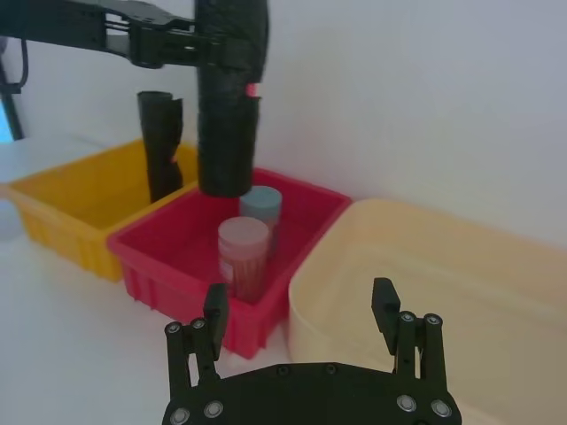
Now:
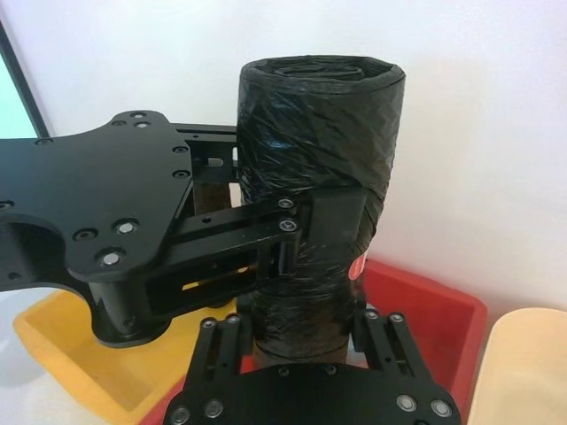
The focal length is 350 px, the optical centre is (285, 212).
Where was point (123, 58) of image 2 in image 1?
hidden
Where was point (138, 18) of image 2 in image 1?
out of view
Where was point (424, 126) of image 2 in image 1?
[286, 68]
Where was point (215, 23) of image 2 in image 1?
out of view
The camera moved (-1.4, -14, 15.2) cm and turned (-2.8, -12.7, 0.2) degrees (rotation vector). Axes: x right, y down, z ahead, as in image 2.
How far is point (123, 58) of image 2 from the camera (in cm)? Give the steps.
Same point in image 1: hidden, so can't triangulate
Depth: about 44.9 cm
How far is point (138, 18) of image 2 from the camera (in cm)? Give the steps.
Same point in image 1: out of view, so can't triangulate
Depth: about 39.6 cm
